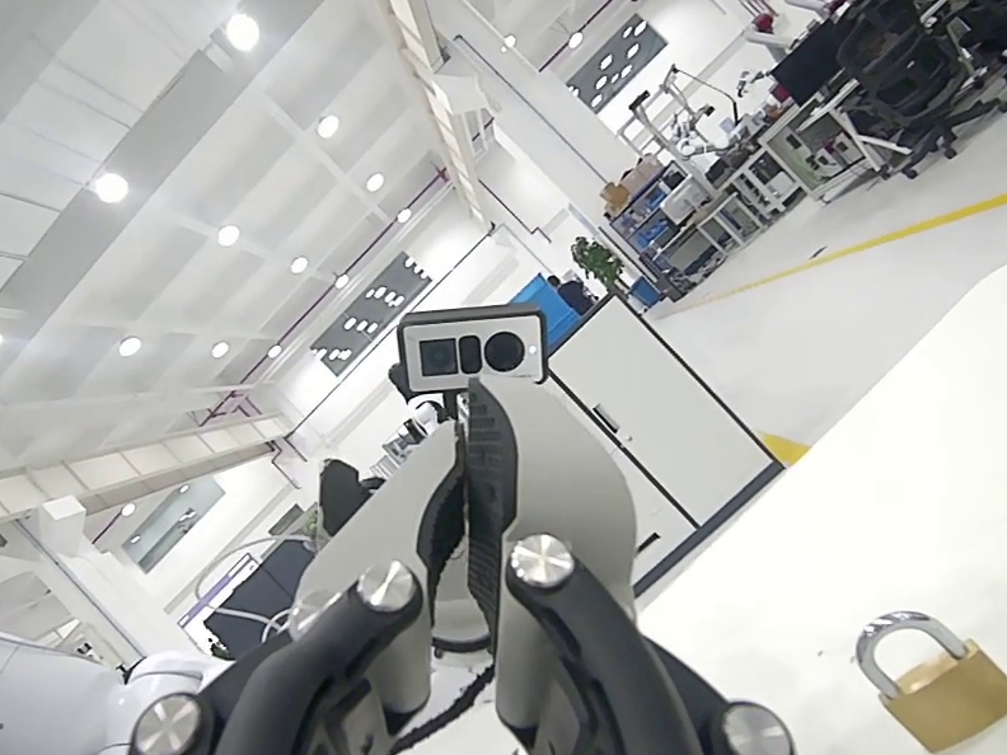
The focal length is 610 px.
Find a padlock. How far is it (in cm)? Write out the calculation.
Position in the image: (958, 693)
Opposite edges: (892, 714), (968, 640)
Size in pixels = √((968 - 892)² + (714 - 640)²) = 106 px
Real size ≈ 4.5 cm
Depth = focal length × real size / size in pixels = 610 × 4.5 / 106 = 25.9 cm
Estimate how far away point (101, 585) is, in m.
5.20
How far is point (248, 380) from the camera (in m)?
6.43
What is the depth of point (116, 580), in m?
5.32
